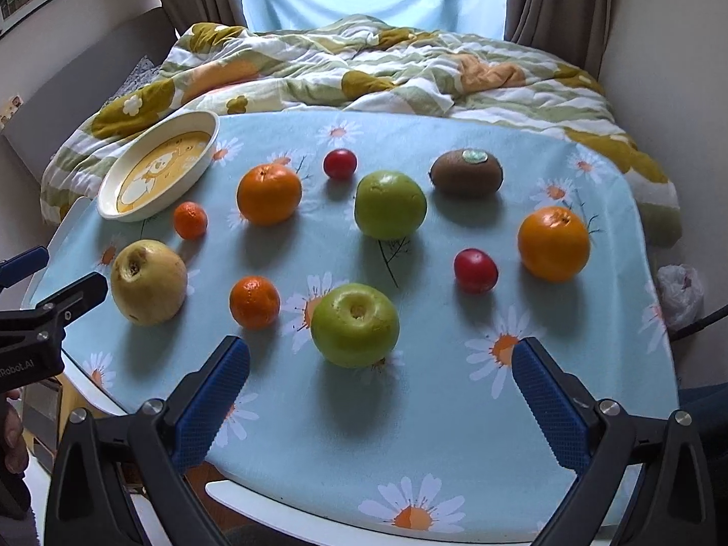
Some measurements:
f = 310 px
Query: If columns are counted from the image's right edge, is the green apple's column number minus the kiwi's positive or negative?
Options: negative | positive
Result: positive
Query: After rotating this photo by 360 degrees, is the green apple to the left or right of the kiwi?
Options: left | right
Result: left
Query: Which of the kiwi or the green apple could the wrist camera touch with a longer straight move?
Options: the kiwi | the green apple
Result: the kiwi
